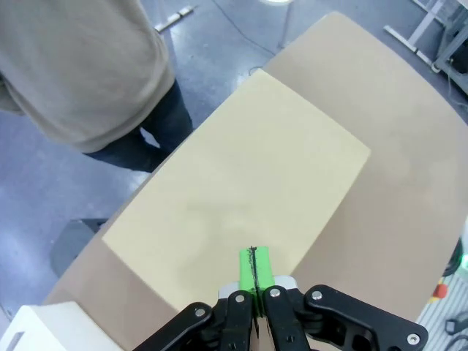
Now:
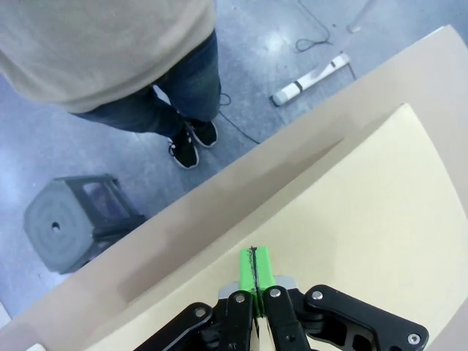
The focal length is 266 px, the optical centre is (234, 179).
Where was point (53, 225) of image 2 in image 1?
[75, 257]
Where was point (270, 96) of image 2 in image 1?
hidden
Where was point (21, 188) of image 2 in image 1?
[40, 247]
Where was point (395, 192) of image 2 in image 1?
[257, 112]
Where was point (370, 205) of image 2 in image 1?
[241, 121]
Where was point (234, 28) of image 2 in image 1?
[195, 73]
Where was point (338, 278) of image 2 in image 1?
[232, 158]
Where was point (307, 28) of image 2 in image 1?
[256, 58]
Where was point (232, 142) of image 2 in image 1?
hidden
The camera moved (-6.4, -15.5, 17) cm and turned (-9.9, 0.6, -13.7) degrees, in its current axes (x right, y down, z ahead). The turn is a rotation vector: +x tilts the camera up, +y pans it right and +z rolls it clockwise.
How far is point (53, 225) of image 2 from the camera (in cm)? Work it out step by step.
Match in image 1: (75, 257)
Lens distortion: too large to triangulate
Depth ~ 74.2 cm
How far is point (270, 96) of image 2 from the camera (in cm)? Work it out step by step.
Match in image 1: hidden, so can't triangulate
Depth ~ 122.6 cm
